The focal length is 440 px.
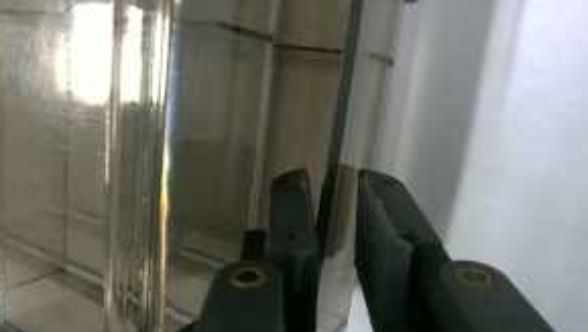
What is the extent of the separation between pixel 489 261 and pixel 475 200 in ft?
0.07

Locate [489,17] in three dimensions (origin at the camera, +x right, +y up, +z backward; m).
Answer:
(0.060, 0.046, -0.137)

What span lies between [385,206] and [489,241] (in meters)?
0.07

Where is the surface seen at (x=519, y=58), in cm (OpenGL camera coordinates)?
(6.9, 3.3, -13.4)

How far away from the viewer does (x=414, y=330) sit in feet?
0.25

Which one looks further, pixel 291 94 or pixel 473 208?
pixel 291 94

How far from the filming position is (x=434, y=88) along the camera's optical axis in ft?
0.48

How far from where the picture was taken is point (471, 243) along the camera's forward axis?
145mm

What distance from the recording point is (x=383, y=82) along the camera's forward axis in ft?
0.49

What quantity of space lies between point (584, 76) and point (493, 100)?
2.5 centimetres

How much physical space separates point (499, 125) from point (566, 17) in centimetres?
3.5

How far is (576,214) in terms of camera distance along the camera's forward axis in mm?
130

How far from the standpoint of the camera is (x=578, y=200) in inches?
5.09

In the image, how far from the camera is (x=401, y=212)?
86 millimetres

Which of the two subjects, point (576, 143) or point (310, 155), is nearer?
point (576, 143)

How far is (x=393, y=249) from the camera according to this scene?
77 mm

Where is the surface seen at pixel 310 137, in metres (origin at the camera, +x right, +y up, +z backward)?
(0.006, 0.010, -0.163)

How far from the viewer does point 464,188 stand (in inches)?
5.68

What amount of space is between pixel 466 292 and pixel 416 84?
96mm

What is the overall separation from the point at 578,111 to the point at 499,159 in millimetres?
25
